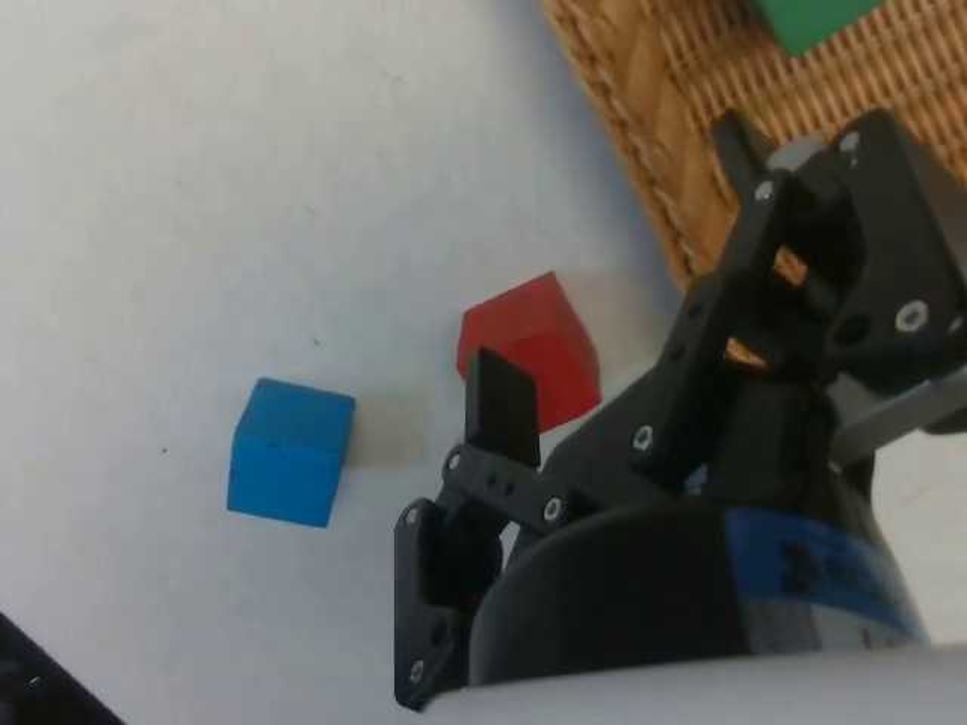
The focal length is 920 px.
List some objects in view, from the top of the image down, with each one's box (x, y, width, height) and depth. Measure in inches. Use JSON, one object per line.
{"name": "wicker basket", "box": [542, 0, 425, 285], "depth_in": 13.7}
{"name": "red cube", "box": [458, 272, 143, 160], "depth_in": 15.4}
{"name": "blue cube", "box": [228, 379, 127, 148], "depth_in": 16.9}

